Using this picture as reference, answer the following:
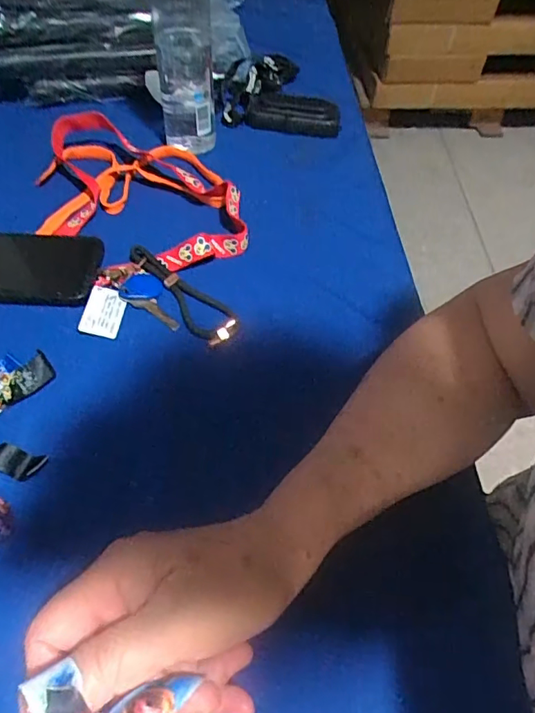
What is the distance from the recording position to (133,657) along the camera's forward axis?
203 mm

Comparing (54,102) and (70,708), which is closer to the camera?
(70,708)

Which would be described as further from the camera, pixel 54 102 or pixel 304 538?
pixel 54 102

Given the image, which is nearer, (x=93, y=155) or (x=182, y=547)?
(x=182, y=547)

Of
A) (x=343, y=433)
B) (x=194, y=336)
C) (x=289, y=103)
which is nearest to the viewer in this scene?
(x=343, y=433)

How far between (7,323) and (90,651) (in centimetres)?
29.9

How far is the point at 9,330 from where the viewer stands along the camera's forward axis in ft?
1.384

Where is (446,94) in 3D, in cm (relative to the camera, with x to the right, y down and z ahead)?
(68.4, -100.1, 198.0)

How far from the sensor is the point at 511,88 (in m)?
2.042

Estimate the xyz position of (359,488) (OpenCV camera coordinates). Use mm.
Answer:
(51, 72, 283)

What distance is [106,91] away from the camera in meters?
0.630

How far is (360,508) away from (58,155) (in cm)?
47.0

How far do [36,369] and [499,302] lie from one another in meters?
0.331

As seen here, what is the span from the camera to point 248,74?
0.642 m

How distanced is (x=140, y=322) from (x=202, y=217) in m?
0.168

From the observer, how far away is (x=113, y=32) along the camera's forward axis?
59.5 cm

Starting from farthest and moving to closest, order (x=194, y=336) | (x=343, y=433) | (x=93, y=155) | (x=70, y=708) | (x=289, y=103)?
(x=289, y=103) → (x=93, y=155) → (x=194, y=336) → (x=343, y=433) → (x=70, y=708)

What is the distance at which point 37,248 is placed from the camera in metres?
0.469

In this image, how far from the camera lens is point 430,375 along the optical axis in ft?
1.059

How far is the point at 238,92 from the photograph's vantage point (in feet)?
2.073

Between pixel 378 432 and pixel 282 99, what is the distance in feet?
1.599

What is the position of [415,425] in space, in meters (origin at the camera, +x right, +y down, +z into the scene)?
(0.087, 0.041, 0.305)

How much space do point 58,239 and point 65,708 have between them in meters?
0.387
